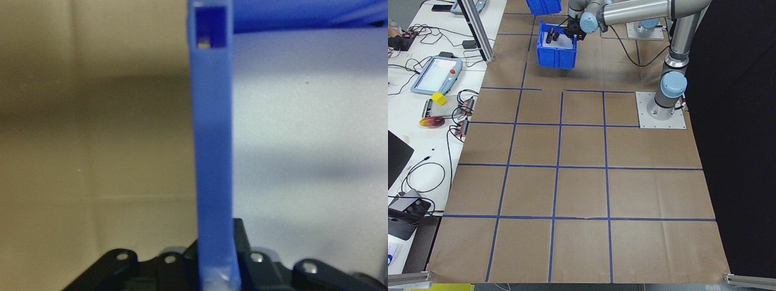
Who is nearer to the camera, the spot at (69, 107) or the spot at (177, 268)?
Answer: the spot at (177, 268)
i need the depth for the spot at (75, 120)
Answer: 12.3 in
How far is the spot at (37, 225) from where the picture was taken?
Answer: 13.6 in
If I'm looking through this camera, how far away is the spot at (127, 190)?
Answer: 13.3 in
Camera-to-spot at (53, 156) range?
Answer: 12.7 in
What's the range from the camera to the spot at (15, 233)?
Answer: 13.6 in
